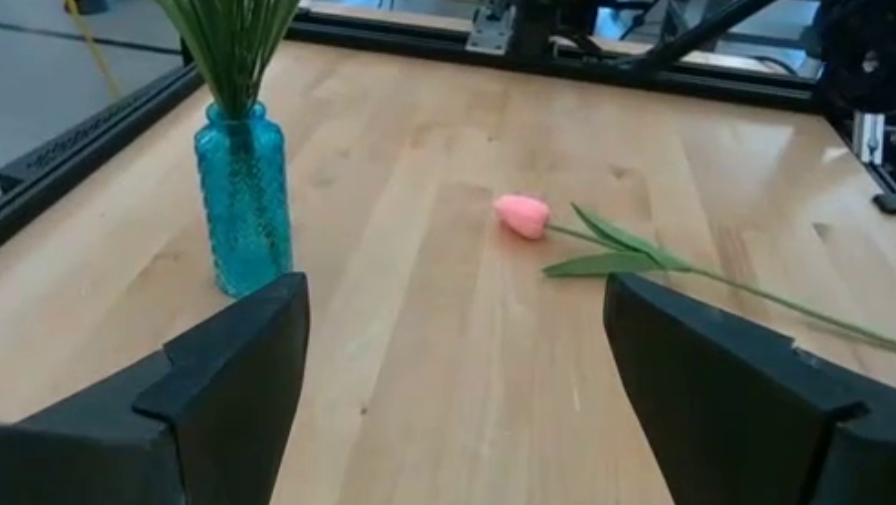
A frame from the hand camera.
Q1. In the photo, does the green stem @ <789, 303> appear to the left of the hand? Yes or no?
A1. No

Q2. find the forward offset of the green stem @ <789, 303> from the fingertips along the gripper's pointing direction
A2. 288 mm

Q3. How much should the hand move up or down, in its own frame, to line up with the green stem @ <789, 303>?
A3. Down 159 mm

